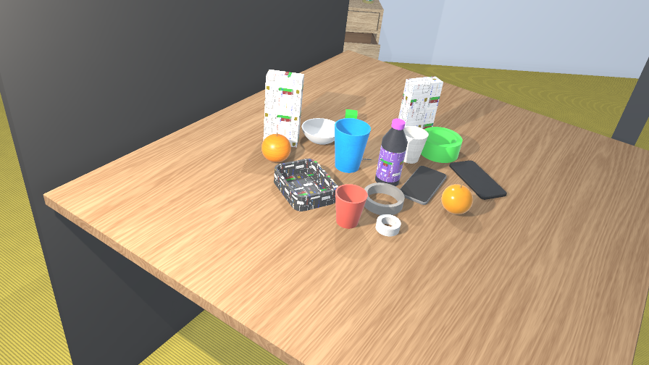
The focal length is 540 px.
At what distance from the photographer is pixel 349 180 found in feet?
4.22

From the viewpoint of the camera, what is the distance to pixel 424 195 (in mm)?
1254

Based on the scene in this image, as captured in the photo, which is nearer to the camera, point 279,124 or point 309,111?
point 279,124

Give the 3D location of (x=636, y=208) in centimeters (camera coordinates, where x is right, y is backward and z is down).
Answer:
(76.6, -131.4, 6.3)

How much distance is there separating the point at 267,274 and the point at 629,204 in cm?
92.8

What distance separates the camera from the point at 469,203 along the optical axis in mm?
1186

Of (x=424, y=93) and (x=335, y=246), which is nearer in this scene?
(x=335, y=246)

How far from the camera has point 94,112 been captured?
119.3 cm

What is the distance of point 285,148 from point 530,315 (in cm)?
65.0

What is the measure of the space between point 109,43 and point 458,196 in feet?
2.71

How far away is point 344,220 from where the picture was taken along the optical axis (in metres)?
1.12

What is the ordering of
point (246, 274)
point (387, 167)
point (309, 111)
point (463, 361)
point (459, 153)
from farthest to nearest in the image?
point (309, 111), point (459, 153), point (387, 167), point (246, 274), point (463, 361)

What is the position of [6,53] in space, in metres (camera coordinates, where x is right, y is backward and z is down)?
(-0.582, -0.980, -0.236)

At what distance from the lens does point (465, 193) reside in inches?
46.61

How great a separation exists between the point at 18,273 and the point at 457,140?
165.1cm

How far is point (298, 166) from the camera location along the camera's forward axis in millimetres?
1271

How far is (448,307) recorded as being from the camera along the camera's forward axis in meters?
0.98

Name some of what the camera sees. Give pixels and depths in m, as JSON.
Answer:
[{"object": "box", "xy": [283, 104], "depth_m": 1.323}, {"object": "phone", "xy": [423, 185], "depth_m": 1.289}, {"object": "bottle", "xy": [392, 154], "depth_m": 1.229}, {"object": "cup", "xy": [349, 210], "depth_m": 1.100}]
